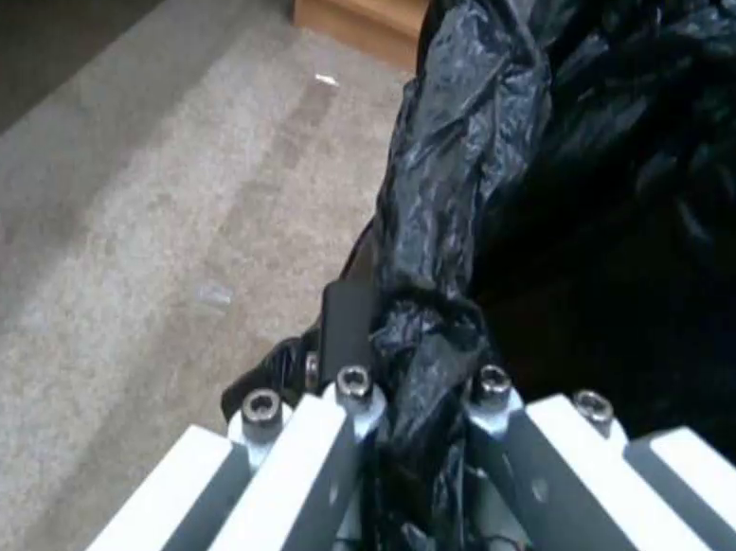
Relative to the camera, the spot at pixel 187,156 sits at a depth of 617 mm.
Between the spot at pixel 252,70 and the spot at pixel 252,26, the distance is 125 mm.
From the lens, the spot at pixel 102,74 is about 676 mm away.
When the spot at pixel 252,26 and the spot at pixel 34,471 are compared by distance to the camera, the closer is the spot at pixel 34,471.
